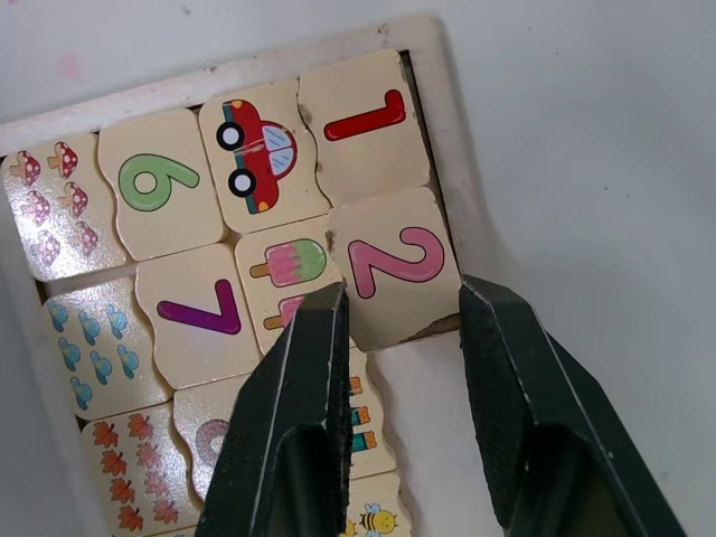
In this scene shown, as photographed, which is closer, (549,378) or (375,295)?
(549,378)

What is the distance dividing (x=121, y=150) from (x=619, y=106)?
129 mm

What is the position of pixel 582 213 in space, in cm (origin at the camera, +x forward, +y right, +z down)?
(11.3, 5.9, -1.4)

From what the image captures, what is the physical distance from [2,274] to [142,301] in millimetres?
42

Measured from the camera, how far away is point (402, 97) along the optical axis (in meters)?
0.107

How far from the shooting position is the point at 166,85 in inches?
4.39

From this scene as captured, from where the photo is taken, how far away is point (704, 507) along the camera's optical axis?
0.120m

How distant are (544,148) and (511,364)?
67 mm

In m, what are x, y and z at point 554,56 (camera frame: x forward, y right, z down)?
(0.109, 0.050, -0.053)

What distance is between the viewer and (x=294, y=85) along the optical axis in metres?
0.109

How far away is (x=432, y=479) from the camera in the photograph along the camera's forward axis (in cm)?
12.0

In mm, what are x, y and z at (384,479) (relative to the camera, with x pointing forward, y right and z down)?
(120, 7, 59)

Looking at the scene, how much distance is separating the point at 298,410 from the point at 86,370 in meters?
0.087

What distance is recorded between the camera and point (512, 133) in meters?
0.111

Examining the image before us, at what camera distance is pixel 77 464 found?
0.409 feet

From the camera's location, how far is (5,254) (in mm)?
119

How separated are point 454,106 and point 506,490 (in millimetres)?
87

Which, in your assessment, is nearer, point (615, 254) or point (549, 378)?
point (549, 378)

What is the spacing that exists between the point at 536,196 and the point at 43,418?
0.151 meters

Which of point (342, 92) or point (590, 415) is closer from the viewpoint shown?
point (590, 415)

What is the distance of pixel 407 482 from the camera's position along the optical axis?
0.120 meters
